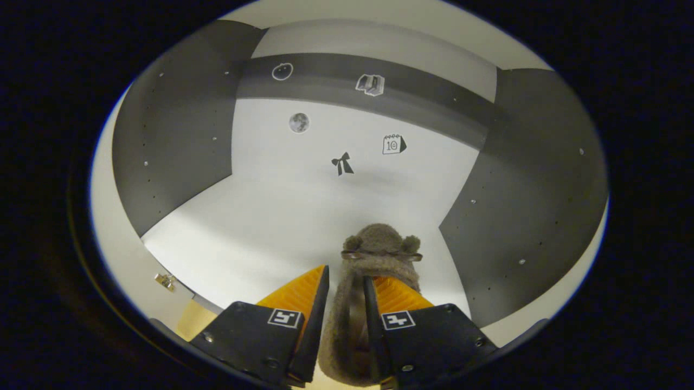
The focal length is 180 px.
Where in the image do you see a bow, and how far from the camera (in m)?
(341,163), 0.296 m

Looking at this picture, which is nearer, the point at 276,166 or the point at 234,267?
the point at 234,267

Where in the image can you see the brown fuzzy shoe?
[374,271]

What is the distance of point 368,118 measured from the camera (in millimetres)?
250

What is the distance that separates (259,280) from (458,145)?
0.369m

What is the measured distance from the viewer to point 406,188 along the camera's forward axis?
303mm

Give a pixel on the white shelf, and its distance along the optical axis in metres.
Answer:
[271,227], 0.236 metres

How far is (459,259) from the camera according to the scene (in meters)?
0.224

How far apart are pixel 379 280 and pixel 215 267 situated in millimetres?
187

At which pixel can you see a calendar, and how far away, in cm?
[393, 144], 26.6 cm

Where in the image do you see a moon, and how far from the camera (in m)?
[299, 122], 0.265 m

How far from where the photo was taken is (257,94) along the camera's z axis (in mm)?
237

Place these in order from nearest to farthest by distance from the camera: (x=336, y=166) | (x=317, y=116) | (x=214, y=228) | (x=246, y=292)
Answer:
(x=246, y=292), (x=214, y=228), (x=317, y=116), (x=336, y=166)

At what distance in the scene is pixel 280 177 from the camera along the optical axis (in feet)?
1.079

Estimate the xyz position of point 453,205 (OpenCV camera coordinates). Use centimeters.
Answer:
(21.0, 1.3, 30.0)

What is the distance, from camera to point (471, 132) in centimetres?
22.5

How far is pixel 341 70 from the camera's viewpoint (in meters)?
0.207

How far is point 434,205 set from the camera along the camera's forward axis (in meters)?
0.312

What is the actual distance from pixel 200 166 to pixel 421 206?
1.417 ft

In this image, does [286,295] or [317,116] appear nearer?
[286,295]

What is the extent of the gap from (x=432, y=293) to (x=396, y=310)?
0.155 meters

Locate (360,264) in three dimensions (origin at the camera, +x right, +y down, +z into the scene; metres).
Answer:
(0.010, 0.060, 0.132)
